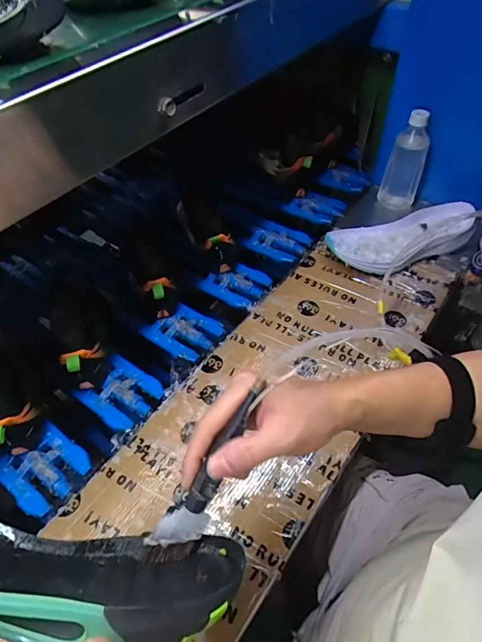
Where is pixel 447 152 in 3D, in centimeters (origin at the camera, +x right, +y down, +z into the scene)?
(40.3, -33.1, 80.1)

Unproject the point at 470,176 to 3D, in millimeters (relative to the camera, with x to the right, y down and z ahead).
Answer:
(499, -314, 893)

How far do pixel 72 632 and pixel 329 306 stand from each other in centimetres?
53.5

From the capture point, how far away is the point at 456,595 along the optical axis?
10.33 inches

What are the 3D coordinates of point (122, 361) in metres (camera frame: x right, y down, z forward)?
(-0.192, 0.065, 0.664)

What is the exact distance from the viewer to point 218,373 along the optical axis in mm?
589

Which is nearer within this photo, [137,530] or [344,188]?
[137,530]

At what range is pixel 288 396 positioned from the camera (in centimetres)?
31.2

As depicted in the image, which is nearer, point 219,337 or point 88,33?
point 88,33

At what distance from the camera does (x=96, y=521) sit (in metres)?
0.469

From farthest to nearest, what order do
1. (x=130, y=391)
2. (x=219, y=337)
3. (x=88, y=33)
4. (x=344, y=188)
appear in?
(x=344, y=188), (x=219, y=337), (x=130, y=391), (x=88, y=33)

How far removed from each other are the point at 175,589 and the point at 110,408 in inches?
14.21

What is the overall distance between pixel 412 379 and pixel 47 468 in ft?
1.539

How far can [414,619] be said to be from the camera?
0.860 ft

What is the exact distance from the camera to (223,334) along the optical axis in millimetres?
689

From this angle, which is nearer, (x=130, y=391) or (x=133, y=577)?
(x=133, y=577)

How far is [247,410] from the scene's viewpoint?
30.1 cm

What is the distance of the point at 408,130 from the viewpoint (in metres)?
0.714

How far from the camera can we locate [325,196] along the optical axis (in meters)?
0.946

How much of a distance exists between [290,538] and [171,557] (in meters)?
0.188

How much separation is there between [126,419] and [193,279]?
0.306 meters

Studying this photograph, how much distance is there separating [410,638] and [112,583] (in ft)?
0.649

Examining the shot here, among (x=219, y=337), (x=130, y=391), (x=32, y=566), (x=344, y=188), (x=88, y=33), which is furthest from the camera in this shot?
(x=344, y=188)
